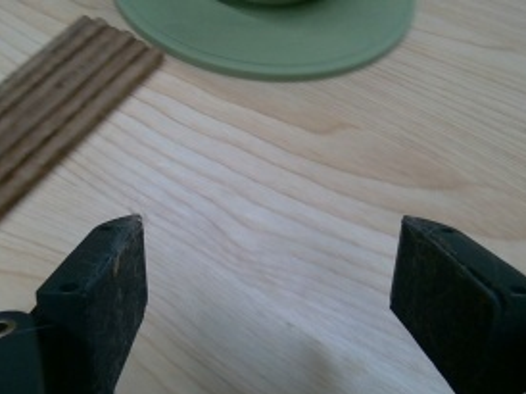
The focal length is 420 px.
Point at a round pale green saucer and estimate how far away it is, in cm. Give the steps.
Location: (313, 39)
Opposite edges: (146, 40), (400, 40)
Size in the image = 400 - 146 = 254 px
True size ≈ 12.1 cm
Distance = focal length × true size / size in the image = 420 × 12.1 / 254 = 20.0 cm
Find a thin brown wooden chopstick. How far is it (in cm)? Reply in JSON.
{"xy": [73, 91], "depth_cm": 16.8}
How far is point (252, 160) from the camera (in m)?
0.162
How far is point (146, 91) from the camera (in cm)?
17.6
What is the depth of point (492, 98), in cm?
19.1
